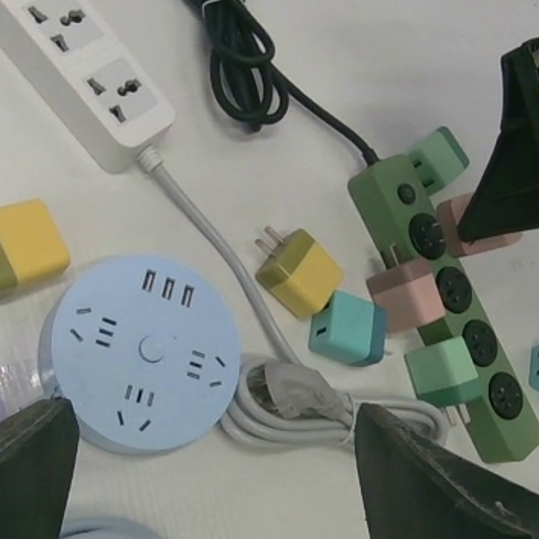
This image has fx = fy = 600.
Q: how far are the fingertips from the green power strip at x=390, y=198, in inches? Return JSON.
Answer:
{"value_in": 13.1}
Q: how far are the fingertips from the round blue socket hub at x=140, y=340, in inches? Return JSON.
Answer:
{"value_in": 6.9}
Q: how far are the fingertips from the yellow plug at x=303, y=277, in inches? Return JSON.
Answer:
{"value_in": 9.7}
